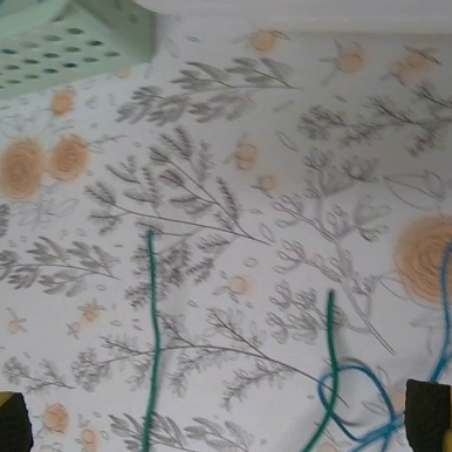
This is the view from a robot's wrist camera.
In this image, is the floral table cover at pixel column 223, row 153 less than 8 centimeters from the tips of the fingers? Return a boolean. False
